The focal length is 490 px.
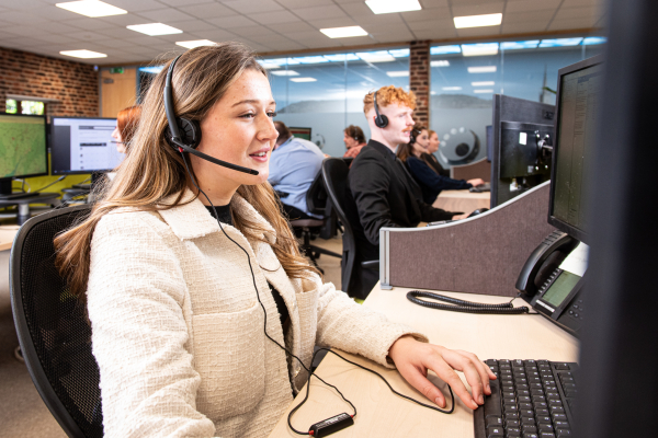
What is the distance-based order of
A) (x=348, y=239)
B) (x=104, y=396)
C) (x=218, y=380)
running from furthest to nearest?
(x=348, y=239)
(x=218, y=380)
(x=104, y=396)

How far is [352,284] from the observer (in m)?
2.23

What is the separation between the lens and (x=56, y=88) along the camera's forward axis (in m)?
9.09

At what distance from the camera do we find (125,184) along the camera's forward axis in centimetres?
87

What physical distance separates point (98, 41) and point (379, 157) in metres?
6.93

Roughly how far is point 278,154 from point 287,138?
241mm

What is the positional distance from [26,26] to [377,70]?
5.13 m

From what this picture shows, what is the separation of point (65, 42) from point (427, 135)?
19.5 ft

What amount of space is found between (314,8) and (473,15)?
1.99 meters

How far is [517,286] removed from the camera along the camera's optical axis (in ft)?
3.78

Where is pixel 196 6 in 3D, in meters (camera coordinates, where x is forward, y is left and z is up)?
(5.68, 1.54, 2.48)

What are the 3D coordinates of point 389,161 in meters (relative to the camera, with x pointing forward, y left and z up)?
(2.43, -0.30, 0.29)

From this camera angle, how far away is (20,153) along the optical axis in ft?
8.41

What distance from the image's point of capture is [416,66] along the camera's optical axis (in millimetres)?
7492

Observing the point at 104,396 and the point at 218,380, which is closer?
the point at 104,396

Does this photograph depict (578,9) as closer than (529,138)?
No

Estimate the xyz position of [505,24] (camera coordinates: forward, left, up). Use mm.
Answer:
(6469, -2331, 2578)

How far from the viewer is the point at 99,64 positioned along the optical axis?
374 inches

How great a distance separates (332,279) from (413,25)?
422 centimetres

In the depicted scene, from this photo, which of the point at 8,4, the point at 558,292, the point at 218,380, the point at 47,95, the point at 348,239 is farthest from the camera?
the point at 47,95

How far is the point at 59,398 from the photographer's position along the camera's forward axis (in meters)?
0.69

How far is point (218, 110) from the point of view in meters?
0.89

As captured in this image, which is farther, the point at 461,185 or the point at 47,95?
the point at 47,95
